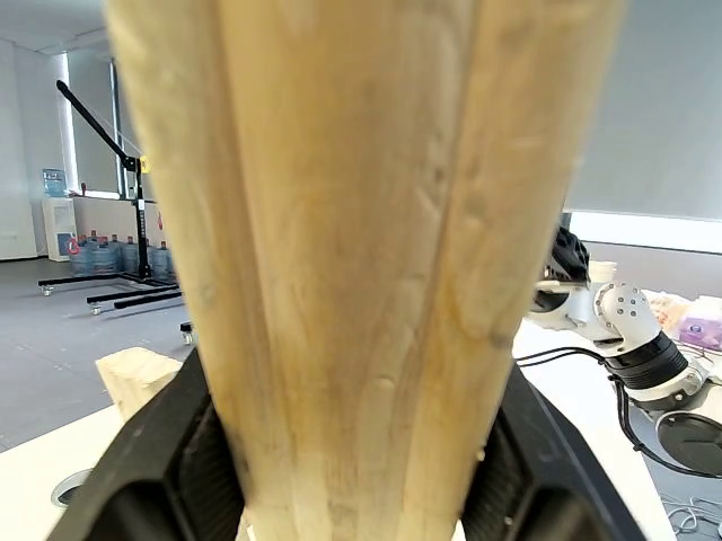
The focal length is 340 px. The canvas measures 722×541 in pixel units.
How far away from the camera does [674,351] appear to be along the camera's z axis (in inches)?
13.20

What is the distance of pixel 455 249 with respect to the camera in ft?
0.145

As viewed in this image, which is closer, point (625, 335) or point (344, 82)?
point (344, 82)

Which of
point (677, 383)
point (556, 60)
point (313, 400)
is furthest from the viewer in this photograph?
point (677, 383)

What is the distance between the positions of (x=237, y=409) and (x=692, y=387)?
432 millimetres

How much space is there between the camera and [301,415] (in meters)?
0.057

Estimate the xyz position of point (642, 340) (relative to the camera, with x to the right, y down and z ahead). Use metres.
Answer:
(0.276, 0.044, 0.336)

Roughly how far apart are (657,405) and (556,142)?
420 millimetres

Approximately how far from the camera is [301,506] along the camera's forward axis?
6.7 cm

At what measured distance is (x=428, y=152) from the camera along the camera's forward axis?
3.9cm

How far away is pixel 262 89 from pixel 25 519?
48.5 cm

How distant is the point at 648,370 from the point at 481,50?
0.416 m

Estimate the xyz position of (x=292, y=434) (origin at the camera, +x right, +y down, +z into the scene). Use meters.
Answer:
(-0.012, 0.024, 0.059)

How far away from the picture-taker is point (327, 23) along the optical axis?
3.4 cm

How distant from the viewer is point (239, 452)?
0.203 ft

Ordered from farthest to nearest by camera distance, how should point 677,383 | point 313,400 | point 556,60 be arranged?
point 677,383, point 313,400, point 556,60

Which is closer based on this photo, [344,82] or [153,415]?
[344,82]

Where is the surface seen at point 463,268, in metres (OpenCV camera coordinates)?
(0.014, -0.004, 0.045)

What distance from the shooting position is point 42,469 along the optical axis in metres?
0.384

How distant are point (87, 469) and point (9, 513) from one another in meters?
0.077

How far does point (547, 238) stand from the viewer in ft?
0.145

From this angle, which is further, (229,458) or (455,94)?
(229,458)

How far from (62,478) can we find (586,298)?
58.8 cm
